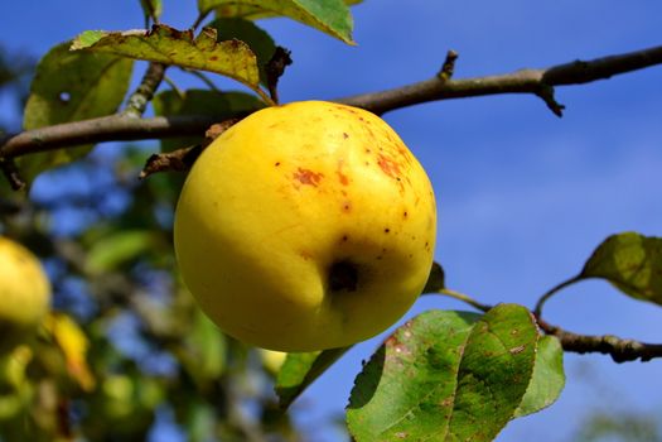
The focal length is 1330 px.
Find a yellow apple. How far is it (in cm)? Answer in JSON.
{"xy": [305, 227], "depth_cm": 34.6}
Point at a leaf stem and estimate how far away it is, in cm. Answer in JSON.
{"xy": [554, 292], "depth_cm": 46.6}
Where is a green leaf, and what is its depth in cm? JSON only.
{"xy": [179, 51], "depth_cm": 38.5}
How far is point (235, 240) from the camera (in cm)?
34.6
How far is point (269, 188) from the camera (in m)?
0.345
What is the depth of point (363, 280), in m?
0.368
